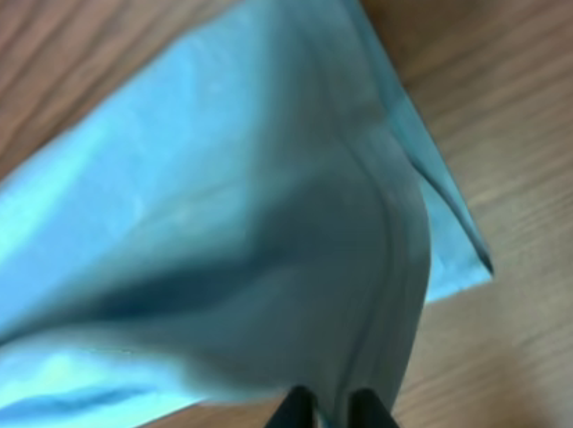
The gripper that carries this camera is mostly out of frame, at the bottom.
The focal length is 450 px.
hand lateral shift for the blue cloth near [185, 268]: 7.4 centimetres to the left
approach-axis distance from fingertips to the blue cloth: 12.9 centimetres
